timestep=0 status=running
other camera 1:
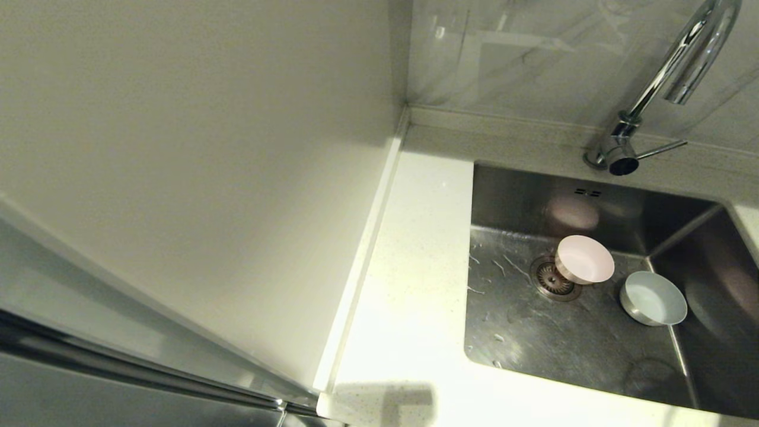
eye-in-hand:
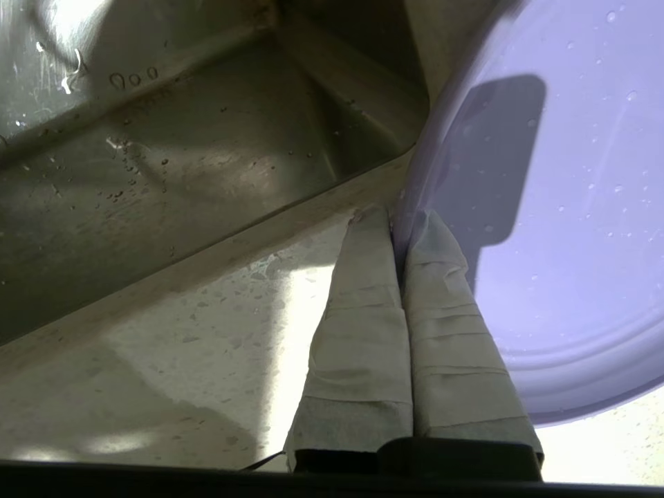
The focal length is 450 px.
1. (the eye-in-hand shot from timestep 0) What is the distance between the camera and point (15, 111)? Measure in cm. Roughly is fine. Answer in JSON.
{"answer_cm": 28}
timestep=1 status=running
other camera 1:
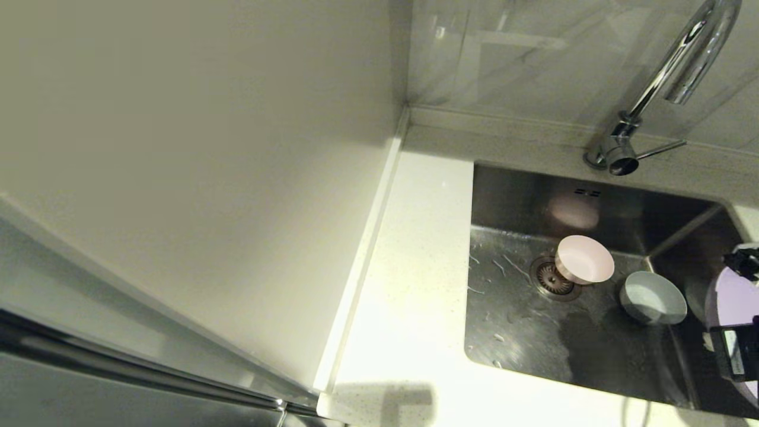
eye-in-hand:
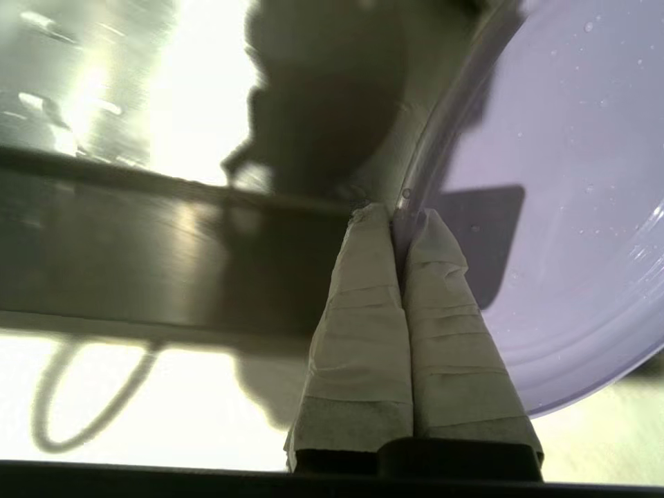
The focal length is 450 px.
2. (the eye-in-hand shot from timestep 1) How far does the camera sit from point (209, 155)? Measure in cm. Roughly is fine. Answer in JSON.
{"answer_cm": 35}
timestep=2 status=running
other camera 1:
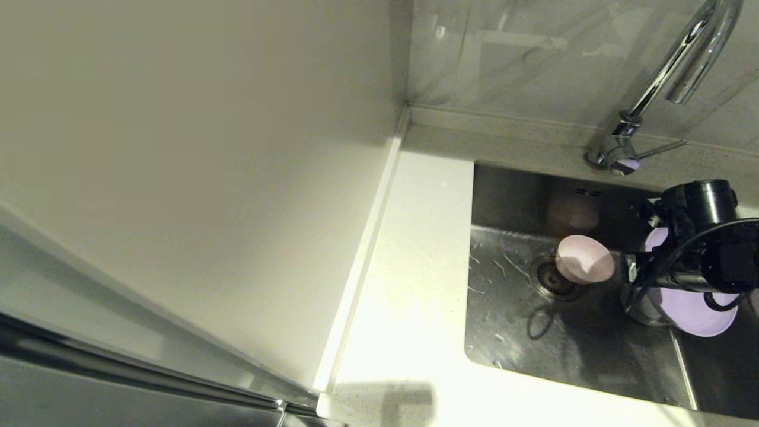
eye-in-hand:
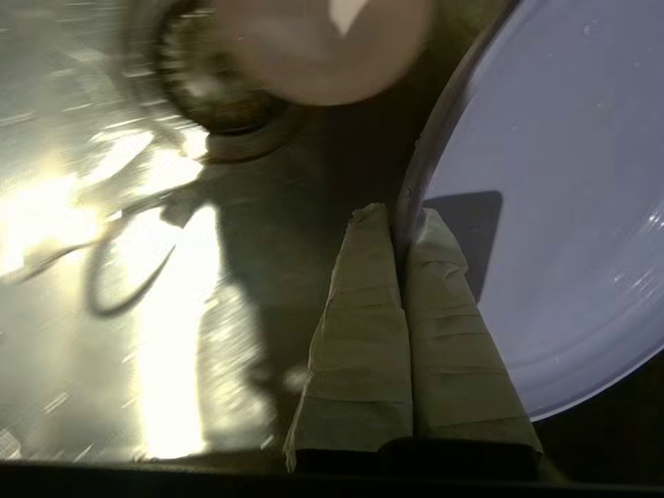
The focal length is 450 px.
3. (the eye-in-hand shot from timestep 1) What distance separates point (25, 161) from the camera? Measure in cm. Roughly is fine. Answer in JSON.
{"answer_cm": 33}
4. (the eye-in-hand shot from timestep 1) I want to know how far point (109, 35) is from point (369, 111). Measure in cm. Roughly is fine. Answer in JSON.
{"answer_cm": 20}
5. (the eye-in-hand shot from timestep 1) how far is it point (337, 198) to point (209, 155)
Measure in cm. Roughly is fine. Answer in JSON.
{"answer_cm": 11}
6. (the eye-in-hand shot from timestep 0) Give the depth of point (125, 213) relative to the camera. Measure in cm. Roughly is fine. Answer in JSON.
{"answer_cm": 31}
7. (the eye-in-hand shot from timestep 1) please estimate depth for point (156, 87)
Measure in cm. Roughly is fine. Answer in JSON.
{"answer_cm": 33}
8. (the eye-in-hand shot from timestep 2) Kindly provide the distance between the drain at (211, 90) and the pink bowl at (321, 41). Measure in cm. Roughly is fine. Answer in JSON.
{"answer_cm": 8}
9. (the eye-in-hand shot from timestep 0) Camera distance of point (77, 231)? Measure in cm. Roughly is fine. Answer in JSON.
{"answer_cm": 31}
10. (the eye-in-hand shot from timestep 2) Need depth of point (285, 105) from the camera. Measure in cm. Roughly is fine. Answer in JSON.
{"answer_cm": 29}
